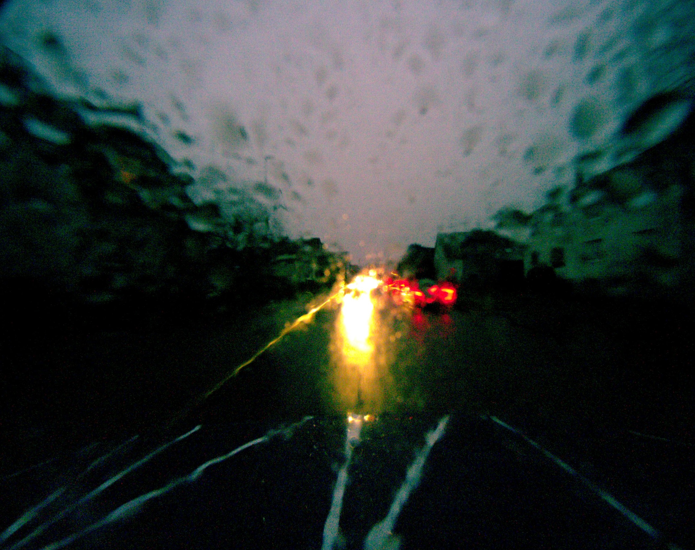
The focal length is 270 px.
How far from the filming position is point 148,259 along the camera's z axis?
11.6 m

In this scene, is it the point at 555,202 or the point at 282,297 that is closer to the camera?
the point at 282,297

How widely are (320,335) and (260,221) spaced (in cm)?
629

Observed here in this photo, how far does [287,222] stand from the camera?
14.3 meters

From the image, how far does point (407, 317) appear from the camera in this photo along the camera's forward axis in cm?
1108

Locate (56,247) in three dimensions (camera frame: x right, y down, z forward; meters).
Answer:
(-8.52, -0.78, 8.15)

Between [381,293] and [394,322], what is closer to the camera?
[394,322]

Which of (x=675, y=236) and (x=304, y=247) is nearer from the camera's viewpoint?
(x=675, y=236)

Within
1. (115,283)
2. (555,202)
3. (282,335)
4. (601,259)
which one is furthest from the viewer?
(555,202)

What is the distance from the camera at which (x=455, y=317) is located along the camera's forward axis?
11.1m

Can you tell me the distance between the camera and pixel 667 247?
1225 centimetres

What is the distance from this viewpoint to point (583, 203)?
1806 centimetres

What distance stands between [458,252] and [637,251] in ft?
79.7

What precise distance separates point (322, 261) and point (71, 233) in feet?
166

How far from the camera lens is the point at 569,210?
19.7 meters

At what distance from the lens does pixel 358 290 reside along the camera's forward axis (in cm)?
2795

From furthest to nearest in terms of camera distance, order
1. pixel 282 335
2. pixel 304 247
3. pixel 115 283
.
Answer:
1. pixel 304 247
2. pixel 115 283
3. pixel 282 335

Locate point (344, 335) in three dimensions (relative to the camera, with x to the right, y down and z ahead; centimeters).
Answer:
(-10, 184, 810)

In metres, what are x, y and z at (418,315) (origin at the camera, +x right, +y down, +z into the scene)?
(3.22, 1.83, 11.84)

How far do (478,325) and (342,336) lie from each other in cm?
489

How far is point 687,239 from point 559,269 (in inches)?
389

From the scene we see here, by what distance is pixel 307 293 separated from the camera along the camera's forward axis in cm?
2676

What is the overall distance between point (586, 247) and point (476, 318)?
1376 centimetres
